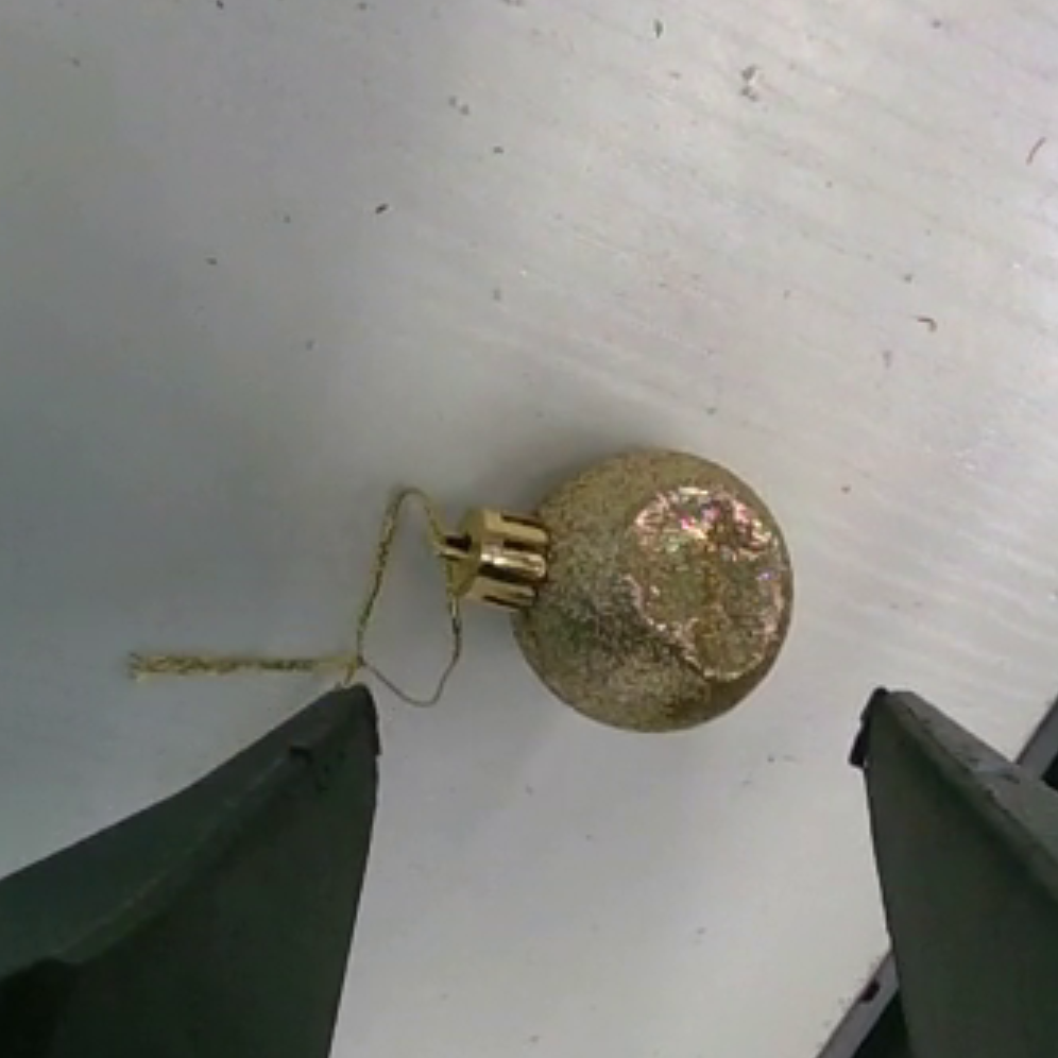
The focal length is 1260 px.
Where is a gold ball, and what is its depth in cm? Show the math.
Location: (658, 619)
Endpoints: (631, 727), (685, 455)
Size in the image = √((685 − 631)² + (727 − 455)²) = 277 px
True size ≈ 3.6 cm
Depth = focal length × true size / size in the image = 1260 × 3.6 / 277 = 16.4 cm
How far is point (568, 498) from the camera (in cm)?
16.3
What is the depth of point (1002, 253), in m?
0.177
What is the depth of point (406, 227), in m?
0.154
